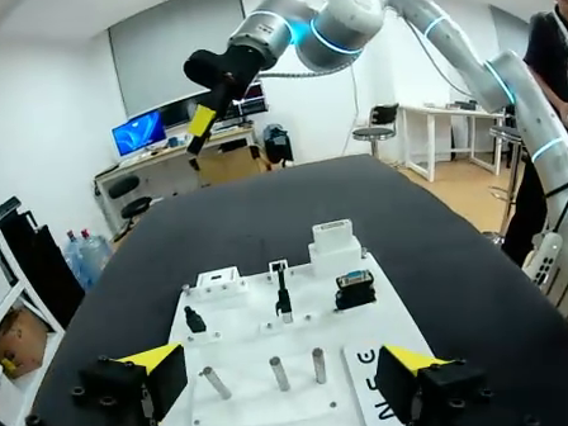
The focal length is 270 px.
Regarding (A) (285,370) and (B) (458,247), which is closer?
(A) (285,370)

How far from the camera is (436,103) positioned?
2.401 meters

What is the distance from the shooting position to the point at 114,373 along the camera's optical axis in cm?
5.8

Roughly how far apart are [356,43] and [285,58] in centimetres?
271.8

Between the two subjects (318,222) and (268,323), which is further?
(318,222)

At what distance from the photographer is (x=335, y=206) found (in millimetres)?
495

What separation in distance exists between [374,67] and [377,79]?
14.2cm

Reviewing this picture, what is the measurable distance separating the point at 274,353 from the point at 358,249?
15.1 centimetres

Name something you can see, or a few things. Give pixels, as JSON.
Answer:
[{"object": "Ethernet cable", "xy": [280, 297]}]

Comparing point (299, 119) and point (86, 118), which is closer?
point (86, 118)

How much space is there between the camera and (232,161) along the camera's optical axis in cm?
170.3

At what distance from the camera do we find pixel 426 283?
266 millimetres

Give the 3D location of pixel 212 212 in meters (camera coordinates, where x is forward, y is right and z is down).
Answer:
(0.592, -0.162, -0.004)

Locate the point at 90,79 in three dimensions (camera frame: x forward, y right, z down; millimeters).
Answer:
(2106, -2085, -1579)

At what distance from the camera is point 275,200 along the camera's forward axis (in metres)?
0.573

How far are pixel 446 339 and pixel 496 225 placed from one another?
201.8cm

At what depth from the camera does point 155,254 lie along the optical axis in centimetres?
46.1

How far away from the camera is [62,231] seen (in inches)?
65.71
